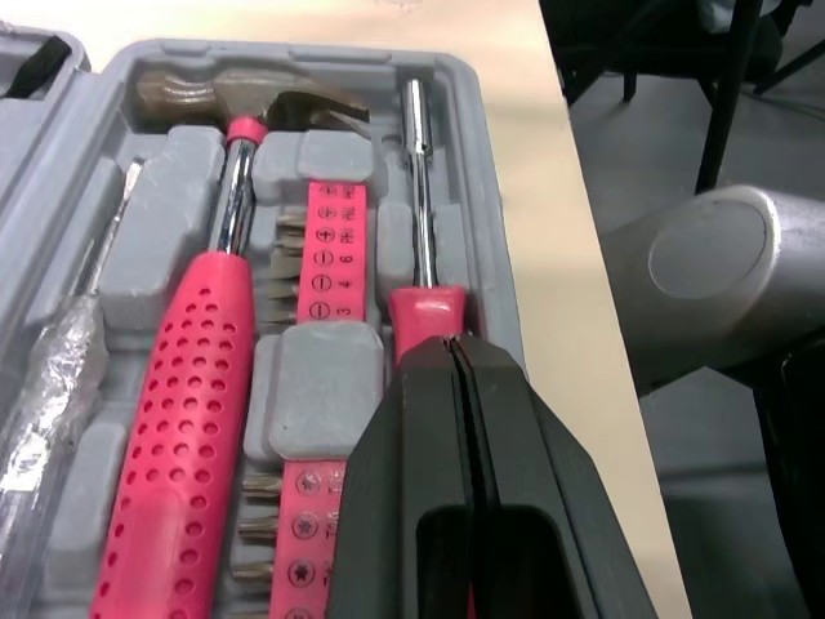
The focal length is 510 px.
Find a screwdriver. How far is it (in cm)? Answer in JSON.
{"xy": [159, 564], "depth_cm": 8.8}
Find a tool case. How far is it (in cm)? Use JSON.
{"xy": [70, 138], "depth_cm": 13.4}
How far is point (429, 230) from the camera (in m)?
0.135
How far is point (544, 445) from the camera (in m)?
0.064
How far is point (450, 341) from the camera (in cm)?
9.7
